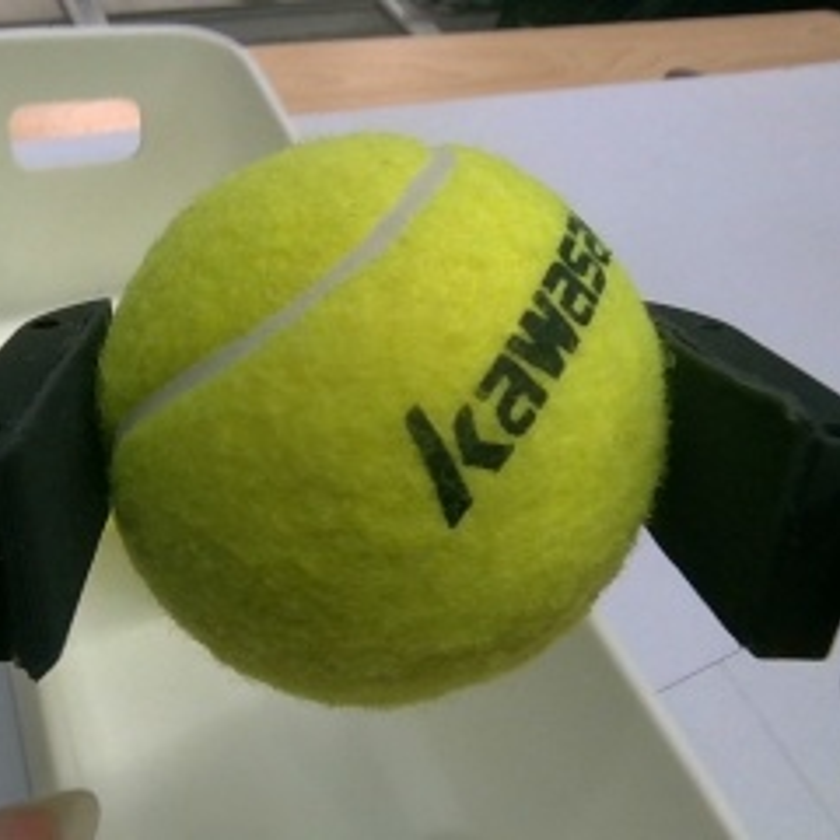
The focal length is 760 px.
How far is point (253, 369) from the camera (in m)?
0.076
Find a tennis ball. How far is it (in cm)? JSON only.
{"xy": [383, 393], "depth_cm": 7.3}
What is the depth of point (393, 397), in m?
0.073
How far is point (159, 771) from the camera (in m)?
0.195
